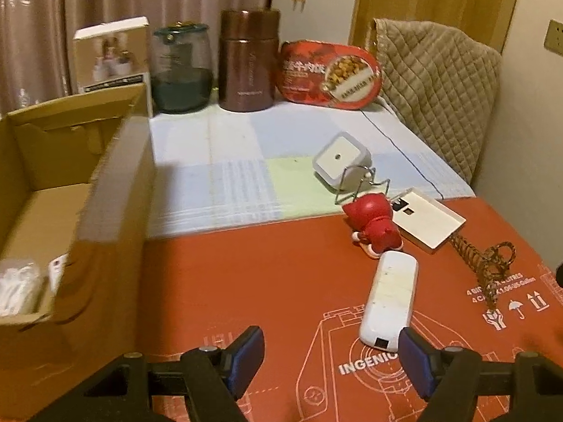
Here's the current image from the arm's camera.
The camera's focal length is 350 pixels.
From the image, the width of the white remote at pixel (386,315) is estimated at 0.04 metres.
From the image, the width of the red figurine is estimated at 0.04 metres.
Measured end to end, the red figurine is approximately 0.06 metres.
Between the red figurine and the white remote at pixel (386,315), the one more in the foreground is the white remote.
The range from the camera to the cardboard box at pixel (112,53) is 0.41 metres.
